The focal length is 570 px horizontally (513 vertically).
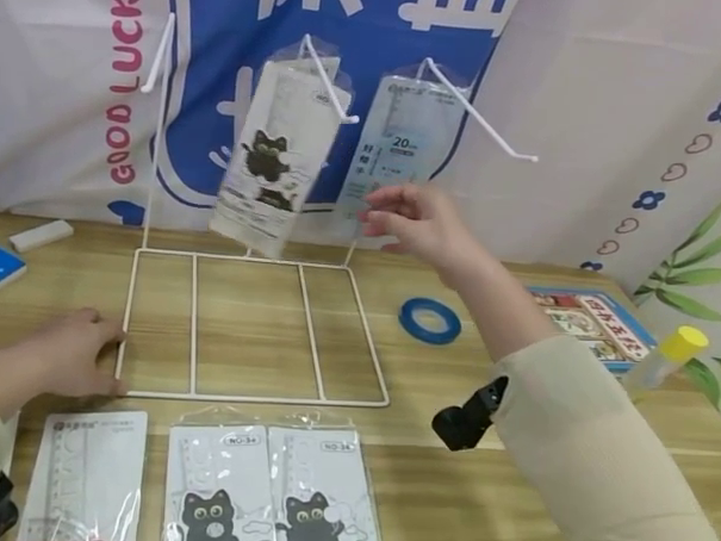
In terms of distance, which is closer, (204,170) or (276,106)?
(276,106)

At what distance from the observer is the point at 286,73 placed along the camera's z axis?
46.4cm

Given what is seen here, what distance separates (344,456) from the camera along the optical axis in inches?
19.66

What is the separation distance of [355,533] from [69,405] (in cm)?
26.0

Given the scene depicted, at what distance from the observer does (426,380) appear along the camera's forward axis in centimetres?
60.3

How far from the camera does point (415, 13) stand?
508 mm

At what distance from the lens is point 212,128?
0.59m

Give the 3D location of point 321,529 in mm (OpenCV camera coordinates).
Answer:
(-31, 215, 438)

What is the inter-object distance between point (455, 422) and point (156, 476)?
231mm

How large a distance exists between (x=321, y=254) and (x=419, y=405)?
0.786 ft

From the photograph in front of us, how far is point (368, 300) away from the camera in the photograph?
2.179 ft

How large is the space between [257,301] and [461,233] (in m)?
0.25

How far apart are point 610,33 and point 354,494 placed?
20.43 inches

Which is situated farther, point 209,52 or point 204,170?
point 204,170

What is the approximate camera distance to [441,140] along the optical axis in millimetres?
572

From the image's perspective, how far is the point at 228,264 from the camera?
0.64 meters

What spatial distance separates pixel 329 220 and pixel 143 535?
387mm

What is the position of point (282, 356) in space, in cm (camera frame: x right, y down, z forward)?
(-7.7, 9.4, 56.2)

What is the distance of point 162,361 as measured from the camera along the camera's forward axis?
51.3 centimetres

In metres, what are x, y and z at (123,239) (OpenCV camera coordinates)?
(-0.265, -0.037, 0.611)
